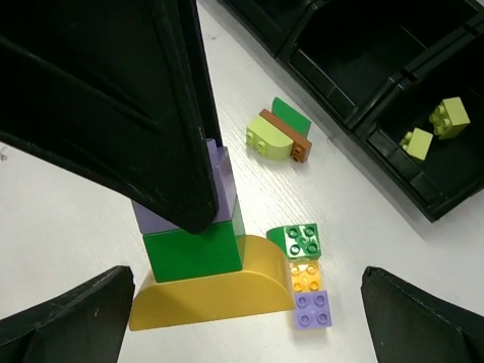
estimated width of the lilac brick located at <311, 304> (cm) = 3.0
the green brick located at <297, 240> to the lilac brick located at <311, 304> dist (cm) = 5.9
